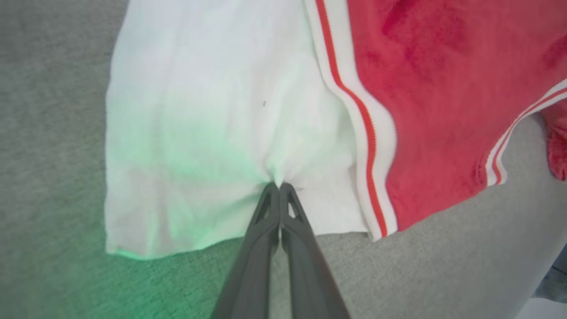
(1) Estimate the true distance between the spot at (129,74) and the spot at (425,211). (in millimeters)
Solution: 174
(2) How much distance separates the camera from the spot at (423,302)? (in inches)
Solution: 5.2
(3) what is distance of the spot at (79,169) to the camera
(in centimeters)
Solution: 8.5
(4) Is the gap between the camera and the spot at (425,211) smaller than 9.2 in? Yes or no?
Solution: Yes
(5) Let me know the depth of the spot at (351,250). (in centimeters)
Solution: 11.7
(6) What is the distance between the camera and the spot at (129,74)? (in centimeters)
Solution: 9.2
